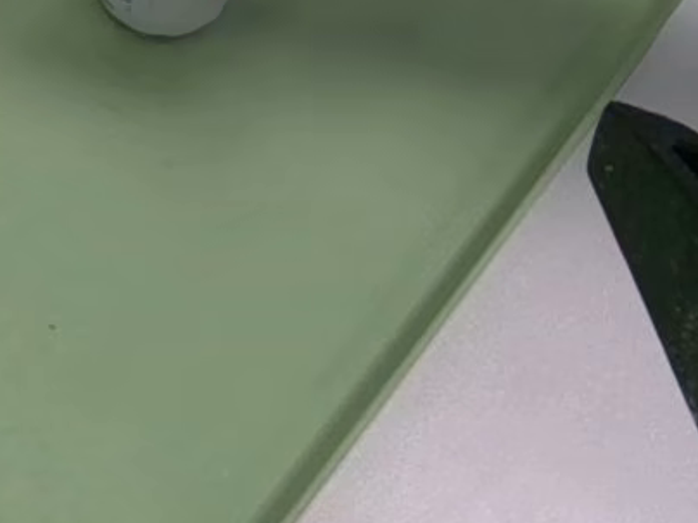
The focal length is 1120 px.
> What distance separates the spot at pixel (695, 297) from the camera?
11.1 cm
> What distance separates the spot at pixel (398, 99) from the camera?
40.0 cm
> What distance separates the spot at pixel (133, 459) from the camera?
31.4 cm
